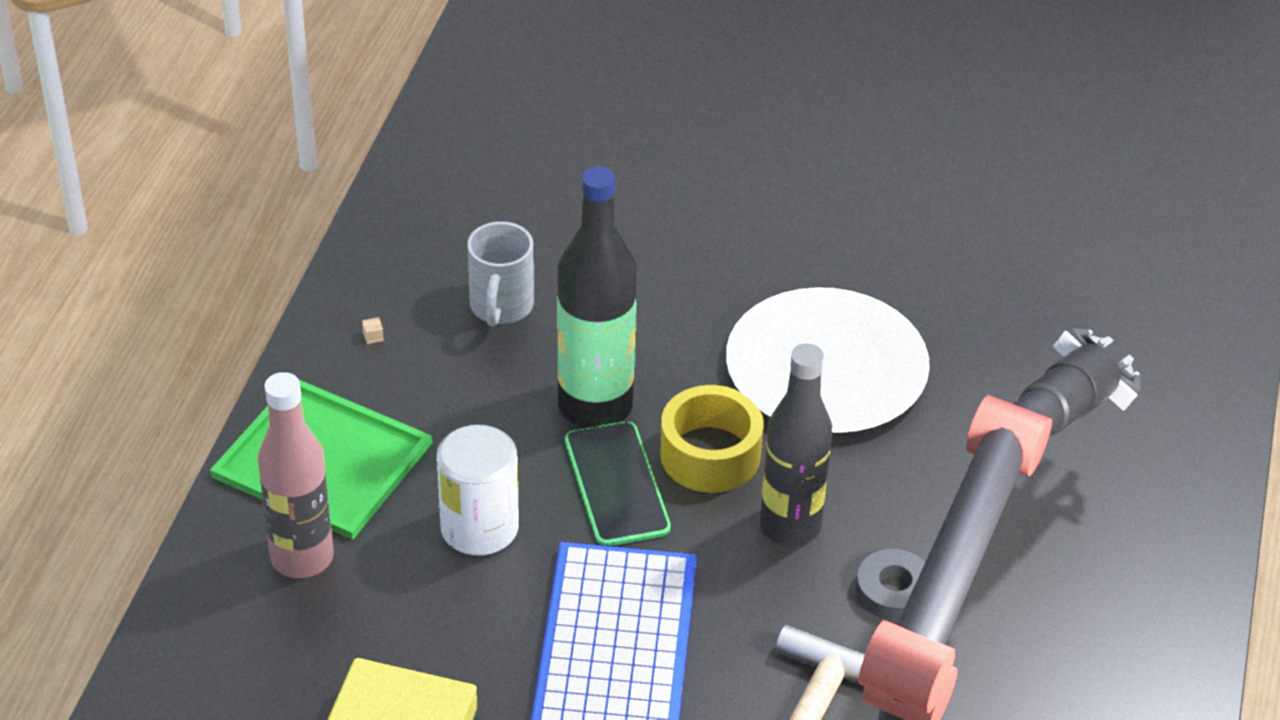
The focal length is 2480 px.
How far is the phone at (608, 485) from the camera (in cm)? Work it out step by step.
Real size ≈ 7.3 cm
Edge pixels: (582, 494), (651, 472)
Size in pixels = sqrt((651 - 582)^2 + (494 - 472)^2) = 72 px
Distance = focal length * real size / size in pixels = 2480 * 7.3 / 72 = 251.4 cm
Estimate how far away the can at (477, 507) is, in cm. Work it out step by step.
Real size ≈ 12.5 cm
Edge pixels: (476, 425), (479, 554)
Size in pixels = sqrt((479 - 476)^2 + (554 - 425)^2) = 129 px
Distance = focal length * real size / size in pixels = 2480 * 12.5 / 129 = 240.3 cm
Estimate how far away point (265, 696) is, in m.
2.239
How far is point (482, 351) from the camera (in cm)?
255.4
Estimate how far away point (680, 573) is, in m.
2.329
